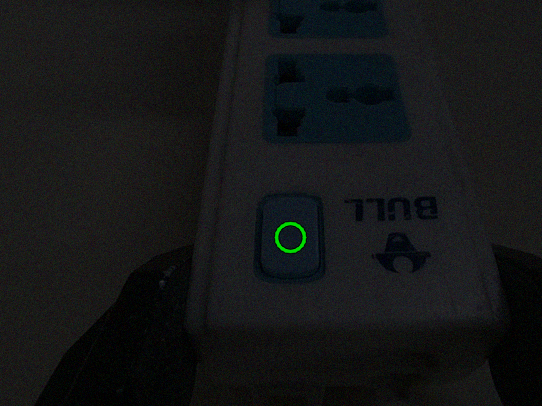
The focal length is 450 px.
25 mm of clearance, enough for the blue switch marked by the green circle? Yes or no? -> yes
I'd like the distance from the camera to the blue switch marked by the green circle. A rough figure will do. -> Roughly 81 mm.
